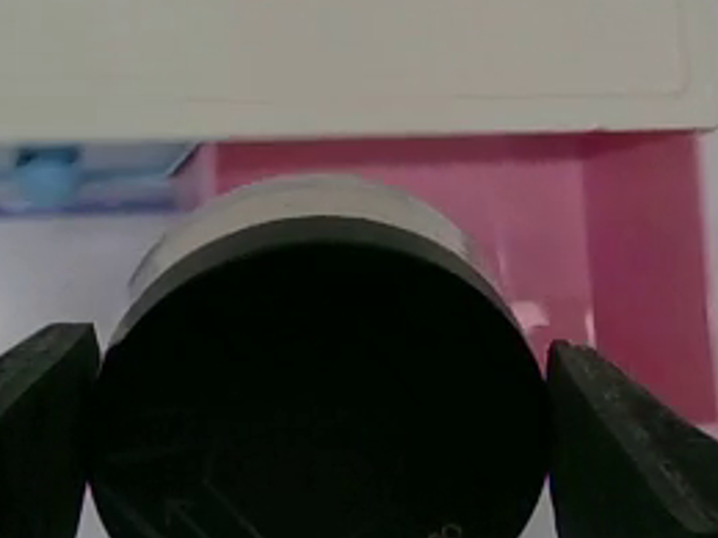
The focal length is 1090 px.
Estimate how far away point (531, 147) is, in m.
0.367
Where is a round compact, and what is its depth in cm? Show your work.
Pixel: (321, 442)
Endpoints: (92, 409), (545, 409)
Span in pixels = 545 - 92 = 453 px
Physical span ≈ 5.9 cm
Depth = focal length × physical span / span in pixels = 1090 × 5.9 / 453 = 14.2 cm
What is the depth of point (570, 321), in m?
0.379
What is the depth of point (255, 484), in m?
0.143
